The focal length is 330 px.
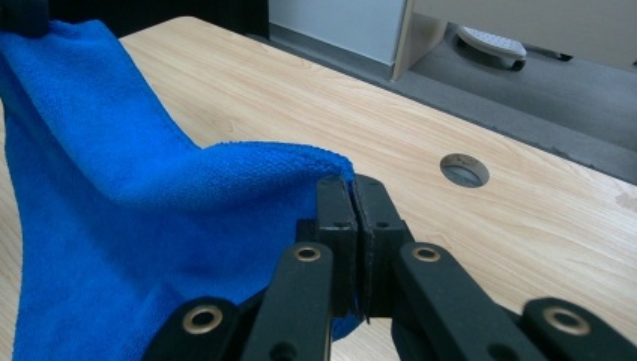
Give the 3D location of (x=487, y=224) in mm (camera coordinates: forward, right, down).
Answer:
(289, 152, 39)

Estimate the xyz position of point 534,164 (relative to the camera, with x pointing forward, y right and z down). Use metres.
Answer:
(0.344, 0.231, -0.018)

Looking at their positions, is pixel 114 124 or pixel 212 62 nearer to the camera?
pixel 114 124

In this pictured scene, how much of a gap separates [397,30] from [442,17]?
190 millimetres

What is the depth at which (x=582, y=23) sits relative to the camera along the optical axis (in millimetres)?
1051

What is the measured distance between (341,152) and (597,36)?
47.44 inches

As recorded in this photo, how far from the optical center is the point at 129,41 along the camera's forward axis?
51.7 centimetres

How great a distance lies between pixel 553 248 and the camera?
0.900ft

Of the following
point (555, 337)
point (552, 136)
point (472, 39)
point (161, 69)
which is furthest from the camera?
point (472, 39)

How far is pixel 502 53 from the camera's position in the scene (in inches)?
62.72

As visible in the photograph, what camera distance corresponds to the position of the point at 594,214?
0.986 feet

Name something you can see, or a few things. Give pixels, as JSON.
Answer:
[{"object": "cloth", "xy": [135, 226]}]

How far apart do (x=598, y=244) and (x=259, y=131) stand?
34.0 cm

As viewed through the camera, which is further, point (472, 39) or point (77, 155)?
point (472, 39)

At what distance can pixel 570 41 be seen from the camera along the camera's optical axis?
1.09m

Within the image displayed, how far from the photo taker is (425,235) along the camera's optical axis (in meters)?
0.28

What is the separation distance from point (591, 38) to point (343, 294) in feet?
4.63

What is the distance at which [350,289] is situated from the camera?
0.267ft
